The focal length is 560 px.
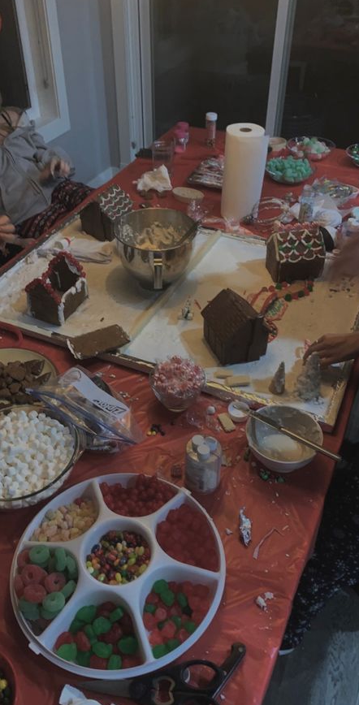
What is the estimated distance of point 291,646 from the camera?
4.97 ft

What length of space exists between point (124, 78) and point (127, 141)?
415 mm

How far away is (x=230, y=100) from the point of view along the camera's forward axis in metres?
4.12

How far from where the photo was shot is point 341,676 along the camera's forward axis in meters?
1.61

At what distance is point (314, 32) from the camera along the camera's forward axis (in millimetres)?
3599

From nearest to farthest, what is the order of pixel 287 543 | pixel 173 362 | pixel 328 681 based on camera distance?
pixel 287 543, pixel 173 362, pixel 328 681

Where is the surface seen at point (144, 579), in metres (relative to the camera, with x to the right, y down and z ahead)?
(-0.06, 0.38, 0.94)

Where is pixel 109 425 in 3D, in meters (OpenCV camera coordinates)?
(-0.15, 0.15, 1.18)

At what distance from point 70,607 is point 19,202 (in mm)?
1936

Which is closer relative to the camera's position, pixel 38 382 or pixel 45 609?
pixel 45 609

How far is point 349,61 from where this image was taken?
12.3 ft

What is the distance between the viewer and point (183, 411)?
53.3 inches

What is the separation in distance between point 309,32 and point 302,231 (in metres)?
2.45

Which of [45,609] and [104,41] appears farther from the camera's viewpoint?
[104,41]

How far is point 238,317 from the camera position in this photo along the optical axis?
1.42 meters

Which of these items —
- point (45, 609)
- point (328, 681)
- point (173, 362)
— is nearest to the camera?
point (45, 609)

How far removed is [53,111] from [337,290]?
7.71 feet

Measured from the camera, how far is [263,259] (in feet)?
6.31

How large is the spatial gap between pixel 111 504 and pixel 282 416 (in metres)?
0.45

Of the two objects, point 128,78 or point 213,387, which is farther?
point 128,78

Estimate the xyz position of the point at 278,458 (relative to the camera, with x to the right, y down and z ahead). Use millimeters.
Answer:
(212, 228, 1201)

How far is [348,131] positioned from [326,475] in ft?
11.3

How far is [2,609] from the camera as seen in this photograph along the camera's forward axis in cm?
96
